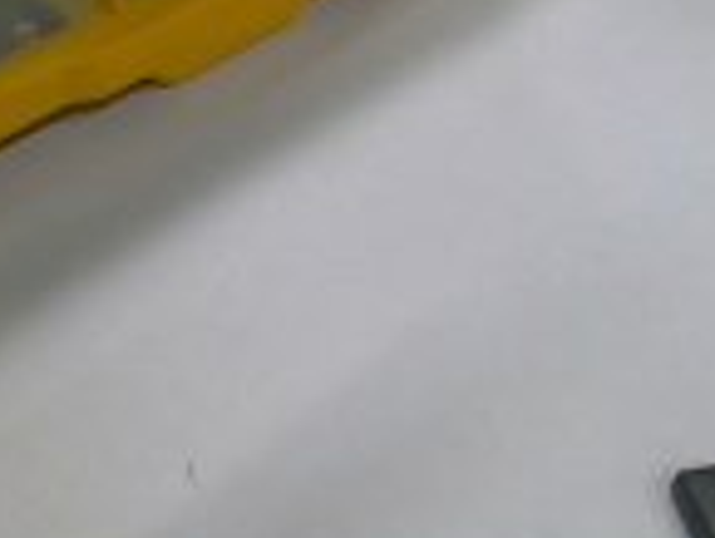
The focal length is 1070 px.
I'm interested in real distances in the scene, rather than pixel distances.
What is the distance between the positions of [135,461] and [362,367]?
0.179 feet

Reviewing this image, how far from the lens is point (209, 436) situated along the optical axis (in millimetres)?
226

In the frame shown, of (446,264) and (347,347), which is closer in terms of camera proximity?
(347,347)

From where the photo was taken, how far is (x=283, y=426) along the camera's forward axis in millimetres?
228

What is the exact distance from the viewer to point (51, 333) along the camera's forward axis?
9.50 inches

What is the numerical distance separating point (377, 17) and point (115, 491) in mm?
183

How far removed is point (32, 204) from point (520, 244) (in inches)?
4.89

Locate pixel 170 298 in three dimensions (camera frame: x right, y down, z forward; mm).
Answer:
(-45, 7, 251)

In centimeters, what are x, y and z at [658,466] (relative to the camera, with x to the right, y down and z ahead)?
(6.1, 4.0, 22.9)

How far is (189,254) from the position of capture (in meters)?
0.262

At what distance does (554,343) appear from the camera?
25.0cm

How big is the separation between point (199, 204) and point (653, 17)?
0.162 meters

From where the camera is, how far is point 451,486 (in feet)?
0.727

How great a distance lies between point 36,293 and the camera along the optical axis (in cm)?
25.0

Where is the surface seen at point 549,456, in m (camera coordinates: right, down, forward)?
(0.039, 0.039, 0.229)

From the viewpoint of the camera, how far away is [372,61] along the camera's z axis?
0.321 m

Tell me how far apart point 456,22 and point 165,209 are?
121 mm

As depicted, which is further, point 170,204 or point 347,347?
point 170,204

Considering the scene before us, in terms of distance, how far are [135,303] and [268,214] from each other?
44mm

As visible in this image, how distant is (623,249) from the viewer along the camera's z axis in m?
0.273
